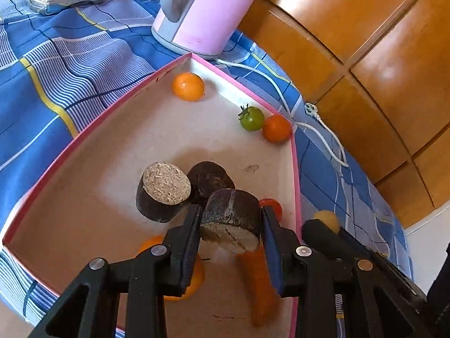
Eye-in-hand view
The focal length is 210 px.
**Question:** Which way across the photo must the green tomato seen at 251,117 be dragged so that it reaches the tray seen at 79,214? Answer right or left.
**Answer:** left

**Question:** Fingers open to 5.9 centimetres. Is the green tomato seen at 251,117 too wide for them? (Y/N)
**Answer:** N

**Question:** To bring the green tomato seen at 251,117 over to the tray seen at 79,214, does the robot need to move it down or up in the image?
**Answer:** down

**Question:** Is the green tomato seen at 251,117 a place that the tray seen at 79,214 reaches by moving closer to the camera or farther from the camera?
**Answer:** farther

